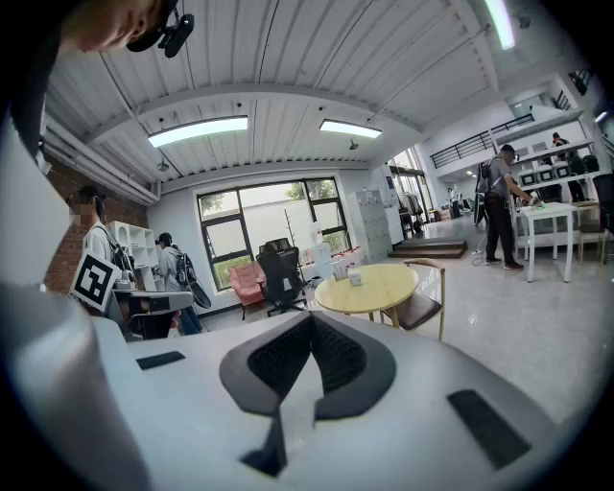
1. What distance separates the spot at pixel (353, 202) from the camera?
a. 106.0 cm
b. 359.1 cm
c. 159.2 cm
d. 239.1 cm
b.
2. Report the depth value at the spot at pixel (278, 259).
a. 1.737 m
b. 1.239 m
a.
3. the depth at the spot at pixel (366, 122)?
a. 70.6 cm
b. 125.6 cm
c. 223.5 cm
c.
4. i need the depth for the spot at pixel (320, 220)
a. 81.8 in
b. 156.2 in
b.
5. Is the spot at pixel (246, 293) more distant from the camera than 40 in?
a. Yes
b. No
a.
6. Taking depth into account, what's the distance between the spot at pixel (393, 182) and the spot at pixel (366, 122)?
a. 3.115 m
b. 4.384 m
a.
